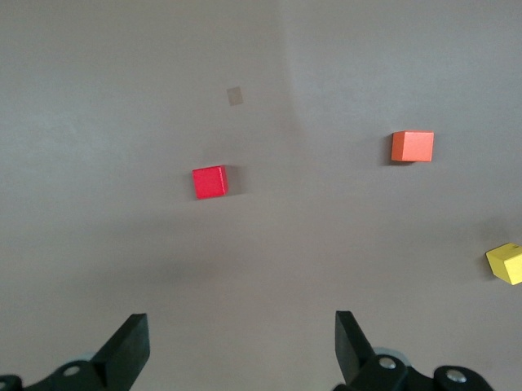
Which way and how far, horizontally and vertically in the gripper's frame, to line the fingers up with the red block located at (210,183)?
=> 7.7 cm left, 5.6 cm up
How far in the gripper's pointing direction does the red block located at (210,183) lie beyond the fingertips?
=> approximately 36.2 cm
